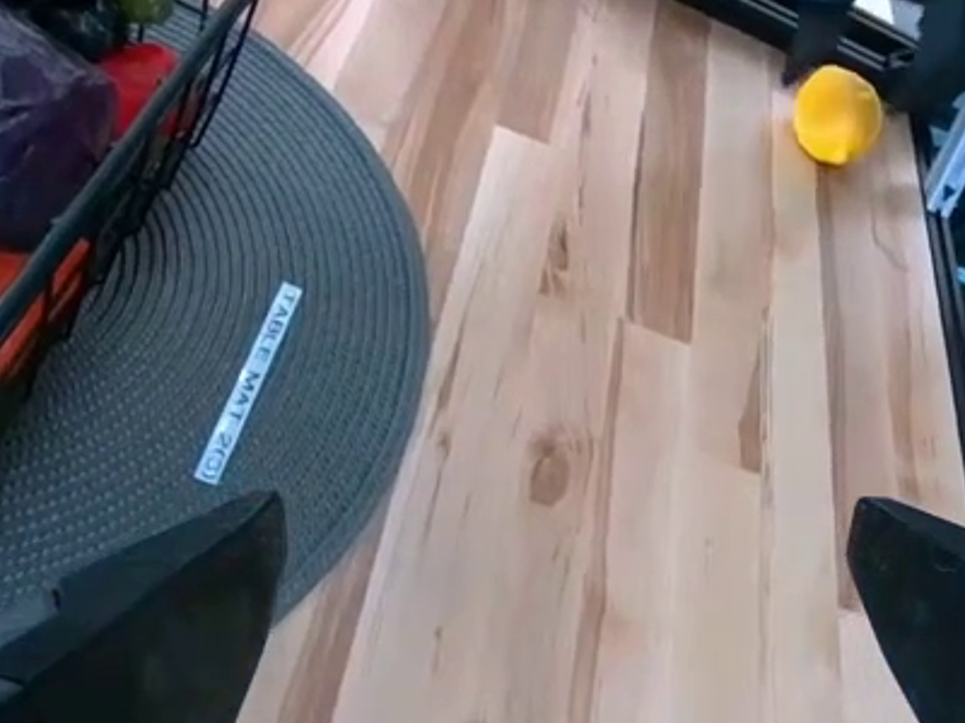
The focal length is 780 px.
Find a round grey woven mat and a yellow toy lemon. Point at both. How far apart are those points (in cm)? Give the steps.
Round grey woven mat: at (281, 295), depth ≈ 33.9 cm
Yellow toy lemon: at (835, 116), depth ≈ 51.4 cm
Offset in the image plane ≈ 34.5 cm
Depth offset = 51.4 - 33.9 = 17.5 cm
Straight-line distance = sqrt(offset in the image plane^2 + depth offset^2) = sqrt(34.5^2 + 17.5^2) = 38.7 cm
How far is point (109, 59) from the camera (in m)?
0.280
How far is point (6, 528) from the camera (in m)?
0.262
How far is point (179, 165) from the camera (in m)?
0.346
